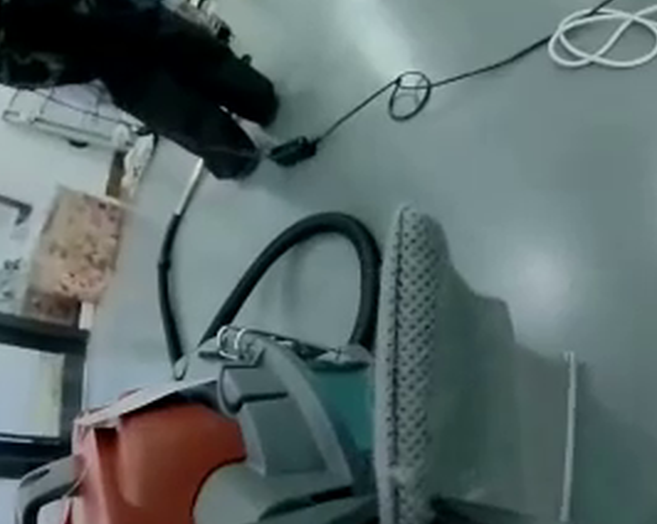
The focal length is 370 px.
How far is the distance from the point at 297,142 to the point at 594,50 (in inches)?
25.07

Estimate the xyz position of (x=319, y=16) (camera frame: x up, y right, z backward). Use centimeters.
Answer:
(82.5, -5.4, -118.6)

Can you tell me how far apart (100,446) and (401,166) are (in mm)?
625

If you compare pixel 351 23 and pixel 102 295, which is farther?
pixel 102 295

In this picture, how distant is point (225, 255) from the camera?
1084mm

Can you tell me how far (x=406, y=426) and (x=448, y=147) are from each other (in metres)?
0.603

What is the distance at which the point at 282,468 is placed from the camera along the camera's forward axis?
17.0 centimetres

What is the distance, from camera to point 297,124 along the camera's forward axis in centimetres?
101.1

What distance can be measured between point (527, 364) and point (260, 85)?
1045 millimetres

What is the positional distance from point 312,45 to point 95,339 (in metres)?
2.108

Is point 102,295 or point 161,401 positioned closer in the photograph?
point 161,401

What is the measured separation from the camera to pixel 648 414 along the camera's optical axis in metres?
0.291

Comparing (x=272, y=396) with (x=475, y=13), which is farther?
(x=475, y=13)

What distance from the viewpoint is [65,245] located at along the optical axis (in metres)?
2.161

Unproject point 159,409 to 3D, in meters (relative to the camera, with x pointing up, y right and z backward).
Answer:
(-0.081, -0.099, -0.202)

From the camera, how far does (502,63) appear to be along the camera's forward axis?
1.916ft

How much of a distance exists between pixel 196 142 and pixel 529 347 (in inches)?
39.60

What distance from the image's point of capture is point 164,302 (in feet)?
4.288

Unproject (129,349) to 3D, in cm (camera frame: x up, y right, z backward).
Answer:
(-37.0, -90.6, -162.0)

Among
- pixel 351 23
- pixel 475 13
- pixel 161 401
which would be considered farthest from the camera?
pixel 351 23

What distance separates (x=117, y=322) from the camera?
6.194 ft

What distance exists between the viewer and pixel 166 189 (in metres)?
1.831

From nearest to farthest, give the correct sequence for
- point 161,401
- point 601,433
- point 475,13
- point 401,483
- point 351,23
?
point 401,483 < point 161,401 < point 601,433 < point 475,13 < point 351,23
